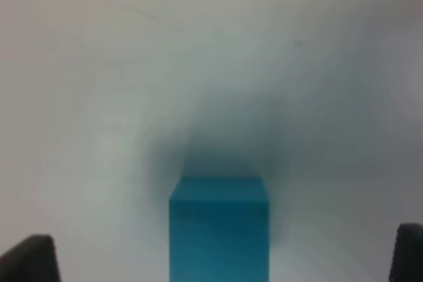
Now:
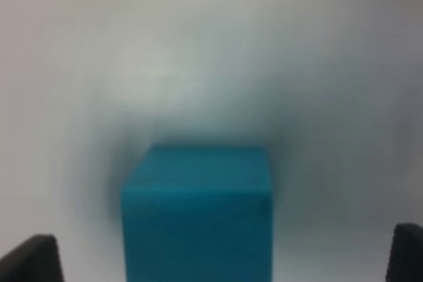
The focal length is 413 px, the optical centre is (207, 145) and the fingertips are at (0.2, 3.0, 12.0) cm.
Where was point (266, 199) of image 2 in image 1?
[264, 207]
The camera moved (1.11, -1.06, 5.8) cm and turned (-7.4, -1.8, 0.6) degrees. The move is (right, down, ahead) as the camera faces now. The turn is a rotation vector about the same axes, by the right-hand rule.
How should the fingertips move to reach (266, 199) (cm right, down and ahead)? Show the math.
Match in image 1: (264, 207)
Lens distortion: small
Corrected for the turn = (264, 207) rotated by (7.4, 1.8, -0.6) degrees = (277, 153)
Shift in y = 153 − 199 = -46 px
Pixels from centre = 153 − 145 = 8 px
Depth = (focal length × move down − pixels from centre × move ahead) ÷ shift = (413 × (-1.06) − 8 × 5.8) ÷ (-46) = (-437.78 − 46.4) ÷ (-46) = -484.18 ÷ (-46) = 10.5 cm
Right of the camera = (x − centre x) × depth ÷ focal length = (266 − 207) × 10.5 ÷ 413 = 1.5 cm
Down from the camera = (y − centre y) × depth ÷ focal length = (199 − 145) × 10.5 ÷ 413 = 1.4 cm
From the fingertips = (right, down, depth) − fingertips = (1.5, 1.4, 10.5) − (0.2, 3.0, 12.0) = (1.3, -1.6, -1.5) cm
Between the fingers? no
